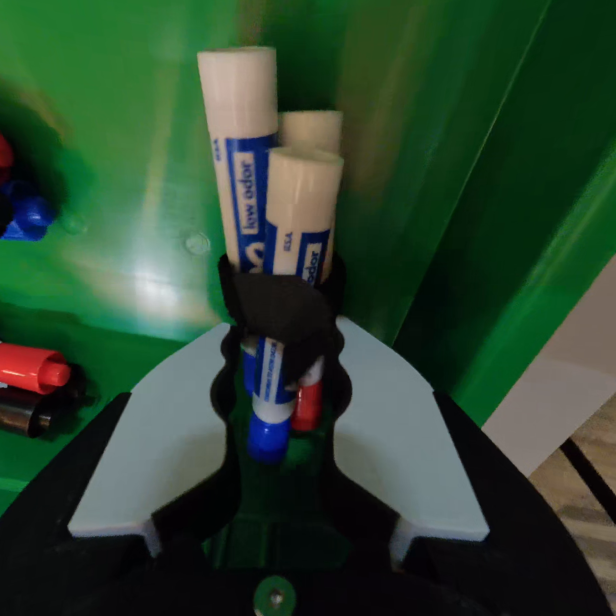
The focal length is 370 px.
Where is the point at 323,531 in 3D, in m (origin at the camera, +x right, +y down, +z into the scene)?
(0.006, 0.097, 0.148)

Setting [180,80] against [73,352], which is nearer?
[180,80]

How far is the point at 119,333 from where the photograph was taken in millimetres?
156

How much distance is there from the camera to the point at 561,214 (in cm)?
9.1

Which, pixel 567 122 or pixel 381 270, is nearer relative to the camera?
pixel 567 122

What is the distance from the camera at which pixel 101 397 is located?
0.567 ft

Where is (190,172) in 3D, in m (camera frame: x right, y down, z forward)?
(-0.039, -0.044, 0.126)

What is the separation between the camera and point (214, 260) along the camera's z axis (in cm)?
14.0

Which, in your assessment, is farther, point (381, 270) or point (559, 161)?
point (381, 270)

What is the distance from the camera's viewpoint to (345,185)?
12.9 centimetres

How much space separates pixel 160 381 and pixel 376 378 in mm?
57

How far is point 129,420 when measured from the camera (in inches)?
3.08

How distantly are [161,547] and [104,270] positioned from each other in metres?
0.11

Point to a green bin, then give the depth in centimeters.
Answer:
(138, 31), 10.7 centimeters

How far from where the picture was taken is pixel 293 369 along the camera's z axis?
12.4 centimetres

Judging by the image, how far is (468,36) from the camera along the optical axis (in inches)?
4.37

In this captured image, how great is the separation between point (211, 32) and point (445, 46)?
2.51 inches

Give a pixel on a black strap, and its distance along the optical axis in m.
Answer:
(277, 308), 0.112 m

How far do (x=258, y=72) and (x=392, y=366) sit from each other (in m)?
0.08
